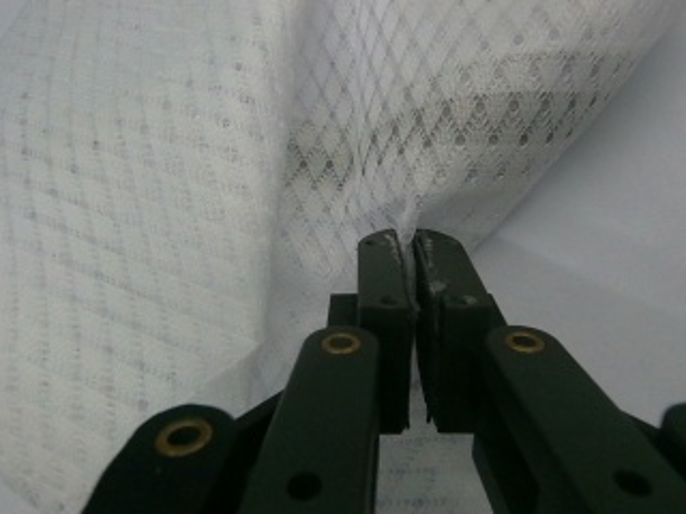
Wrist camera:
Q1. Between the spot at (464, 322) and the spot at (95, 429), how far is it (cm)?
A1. 9.3 cm.

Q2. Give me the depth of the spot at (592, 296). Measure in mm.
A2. 105 mm.

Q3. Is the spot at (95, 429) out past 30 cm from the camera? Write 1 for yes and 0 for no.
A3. 0

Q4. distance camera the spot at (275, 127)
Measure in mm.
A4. 126 mm.

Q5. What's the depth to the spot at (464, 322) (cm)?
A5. 7.2 cm.

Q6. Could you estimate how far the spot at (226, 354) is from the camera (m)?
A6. 0.101 m.

